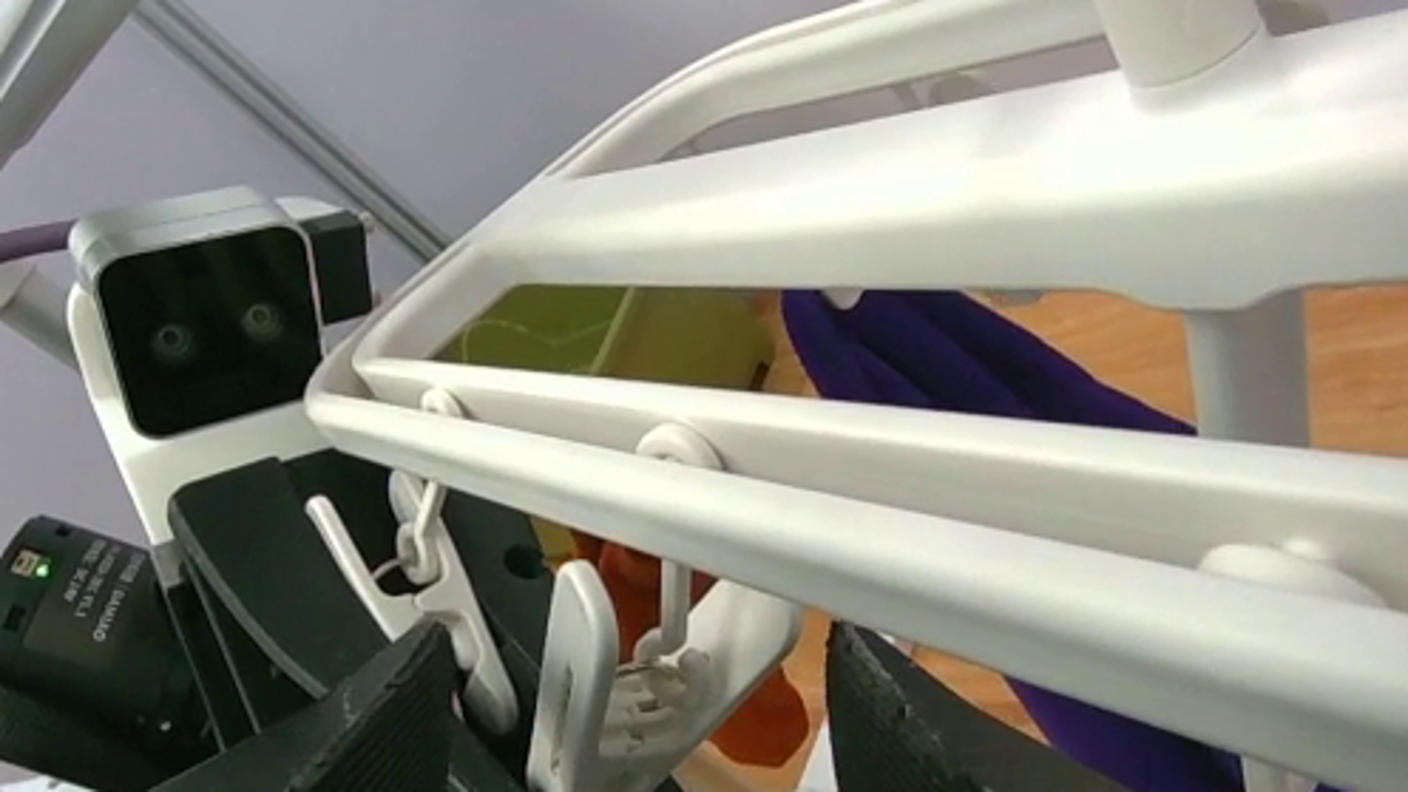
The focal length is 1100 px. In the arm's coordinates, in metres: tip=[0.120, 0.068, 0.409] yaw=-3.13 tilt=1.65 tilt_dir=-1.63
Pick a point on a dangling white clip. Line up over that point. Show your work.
Dangling white clip: pixel (614, 725)
Where the gripper would land: (671, 681)
Error right in the image ≈ -0.009 m
Error up in the image ≈ -0.003 m
Image right, in the arm's axes = (cos(yaw), sin(yaw)) = (cos(-3.13), sin(-3.13)) = (-1.000, -0.012)
Image up, in the arm's axes = (-sin(yaw), cos(yaw)) = (0.012, -1.000)
Move = error right * image right + error up * image up = -0.009 * (-1.000, -0.012) + (-0.003) * (0.012, -1.000) = (0.009, 0.003) m
Target = tip + move = (0.120, 0.068) + (0.009, 0.003) = (0.129, 0.071) m
Length of the move = sqrt(0.009^2 + 0.003^2) = 0.009 m
Lined up already (within 0.02 m)? 0.009 < 0.02, so yes
